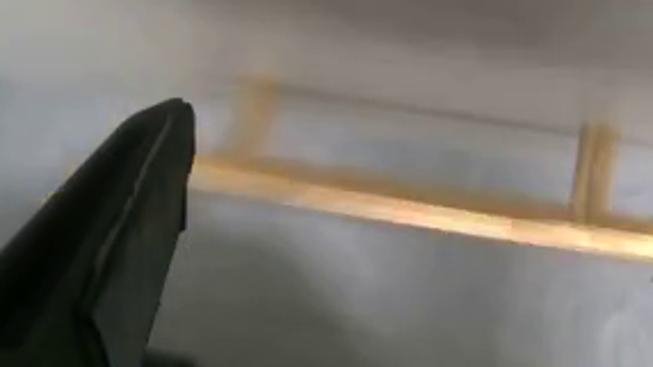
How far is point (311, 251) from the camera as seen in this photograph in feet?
2.262

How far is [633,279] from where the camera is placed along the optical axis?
0.621 meters

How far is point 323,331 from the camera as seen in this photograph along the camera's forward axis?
674 millimetres

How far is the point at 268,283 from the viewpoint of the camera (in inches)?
27.50

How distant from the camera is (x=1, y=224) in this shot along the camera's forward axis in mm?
716

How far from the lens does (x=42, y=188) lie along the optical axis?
28.03 inches

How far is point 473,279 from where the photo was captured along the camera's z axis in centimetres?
65.3

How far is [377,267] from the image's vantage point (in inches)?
26.50

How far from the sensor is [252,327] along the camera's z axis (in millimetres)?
684
